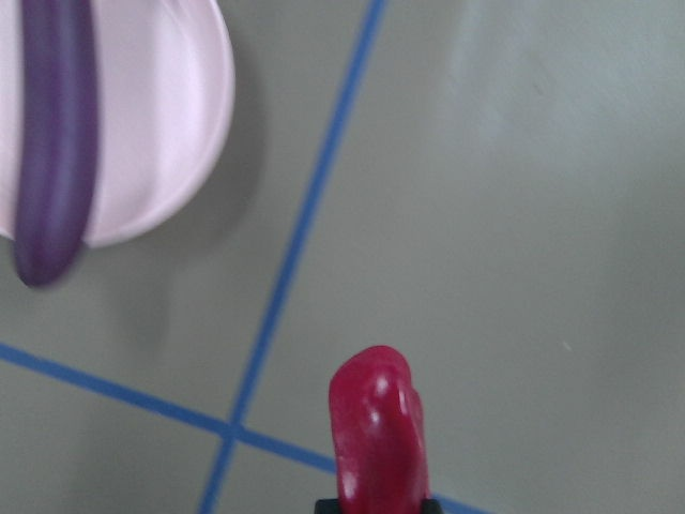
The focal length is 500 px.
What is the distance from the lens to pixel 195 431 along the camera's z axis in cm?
33.4

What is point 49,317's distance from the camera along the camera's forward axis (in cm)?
32.3

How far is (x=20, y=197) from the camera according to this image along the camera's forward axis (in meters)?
0.26

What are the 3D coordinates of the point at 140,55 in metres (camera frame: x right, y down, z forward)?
(-0.126, -0.128, 0.311)

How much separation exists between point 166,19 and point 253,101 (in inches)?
2.78

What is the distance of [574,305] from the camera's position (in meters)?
0.35

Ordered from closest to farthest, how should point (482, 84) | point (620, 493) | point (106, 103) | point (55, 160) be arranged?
point (55, 160) < point (106, 103) < point (482, 84) < point (620, 493)

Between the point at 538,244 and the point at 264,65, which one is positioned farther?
the point at 538,244

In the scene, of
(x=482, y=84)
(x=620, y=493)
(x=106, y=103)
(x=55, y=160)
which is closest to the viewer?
(x=55, y=160)

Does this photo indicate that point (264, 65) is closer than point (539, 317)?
Yes

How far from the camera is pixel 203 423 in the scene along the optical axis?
1.097 ft

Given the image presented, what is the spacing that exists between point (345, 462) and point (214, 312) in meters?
0.21

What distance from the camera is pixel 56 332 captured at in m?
0.32

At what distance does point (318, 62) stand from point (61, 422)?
0.29 metres

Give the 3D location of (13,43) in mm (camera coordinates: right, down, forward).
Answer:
(-203, -133, 304)

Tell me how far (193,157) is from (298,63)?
0.300 feet

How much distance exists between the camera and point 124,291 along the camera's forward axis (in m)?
0.33

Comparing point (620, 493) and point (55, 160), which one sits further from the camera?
point (620, 493)

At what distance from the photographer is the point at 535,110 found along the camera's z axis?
1.105 ft

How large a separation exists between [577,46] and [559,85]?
29mm

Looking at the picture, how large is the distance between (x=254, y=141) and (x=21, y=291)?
0.18 m

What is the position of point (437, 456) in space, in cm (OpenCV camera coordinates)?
(6.6, 13.8, 34.7)

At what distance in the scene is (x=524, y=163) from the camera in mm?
339
